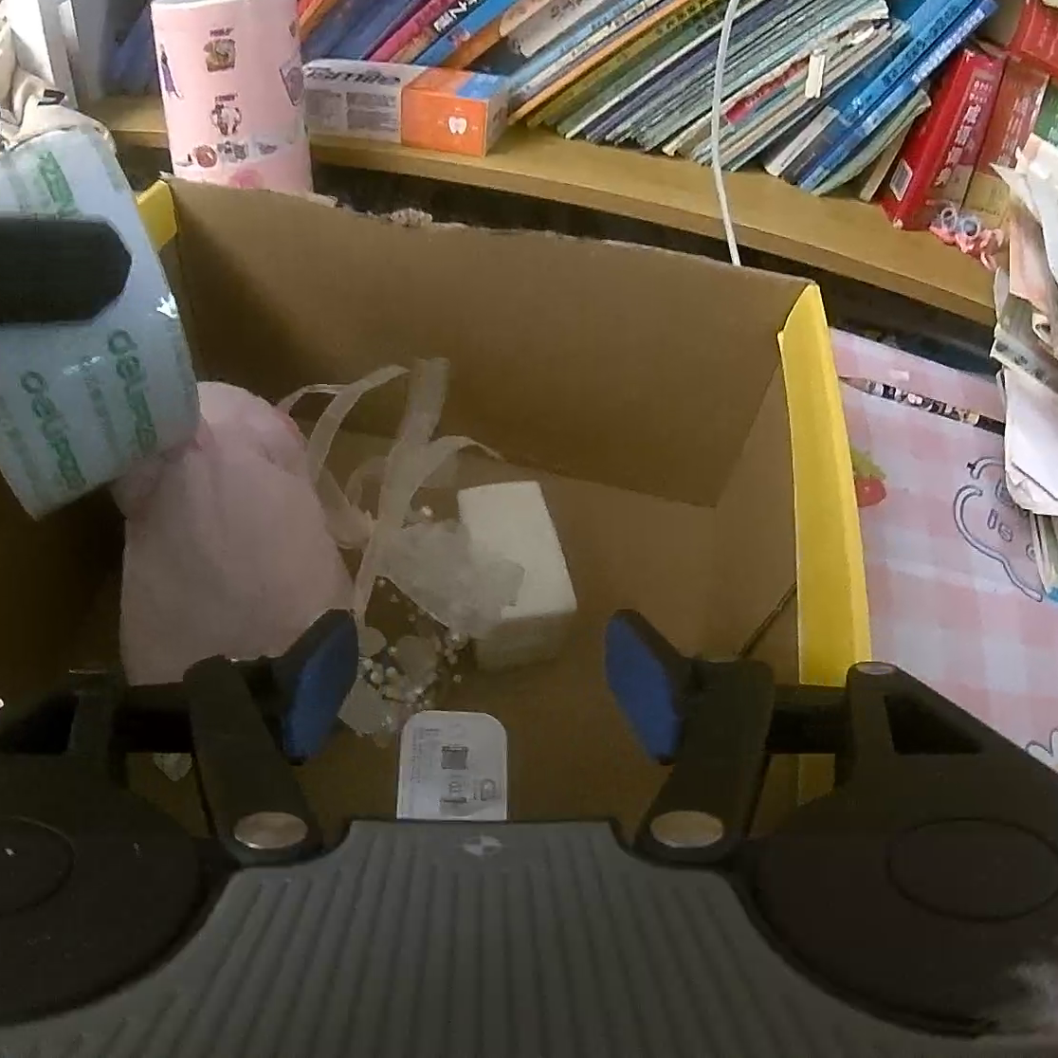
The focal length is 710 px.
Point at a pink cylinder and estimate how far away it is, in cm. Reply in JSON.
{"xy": [225, 37], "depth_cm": 30.2}
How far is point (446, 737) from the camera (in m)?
0.171
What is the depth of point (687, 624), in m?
0.257
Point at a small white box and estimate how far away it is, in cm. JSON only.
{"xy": [509, 520], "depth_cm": 23.5}
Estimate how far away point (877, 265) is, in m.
0.383
